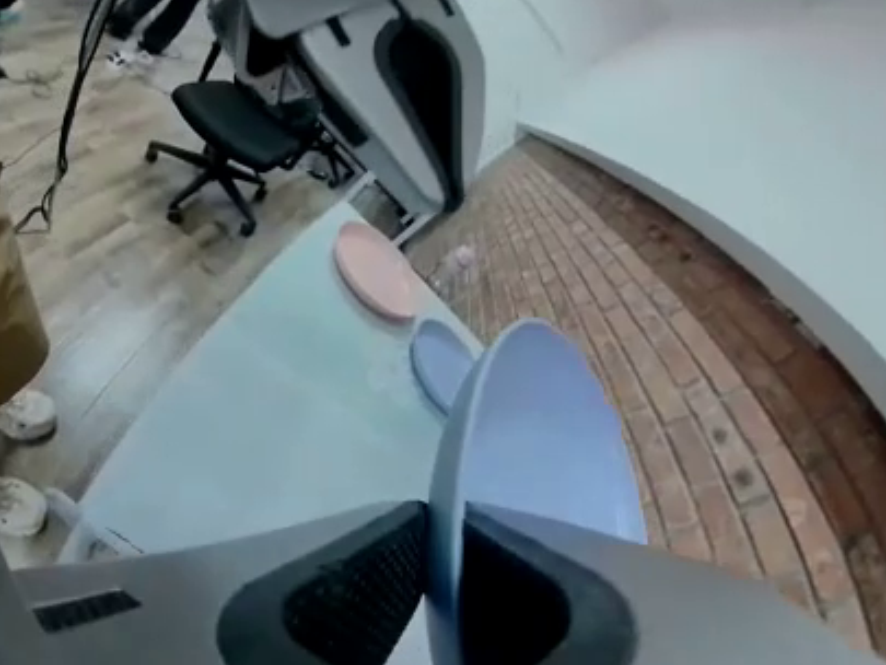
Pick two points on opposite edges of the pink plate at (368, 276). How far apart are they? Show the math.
True size ≈ 25.7 cm
Edges: (341, 226), (411, 319)
Size in the image = √((411 − 341)² + (319 − 226)²) = 116 px
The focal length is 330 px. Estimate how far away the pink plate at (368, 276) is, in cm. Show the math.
Depth = focal length × true size ÷ size in the image = 330 × 25.7 ÷ 116 = 73.1 cm
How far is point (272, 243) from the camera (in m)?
1.590
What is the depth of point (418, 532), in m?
0.101
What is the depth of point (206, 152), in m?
1.297
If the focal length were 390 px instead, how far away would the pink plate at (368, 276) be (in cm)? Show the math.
Depth = focal length × true size ÷ size in the image = 390 × 25.7 ÷ 116 = 86.4 cm
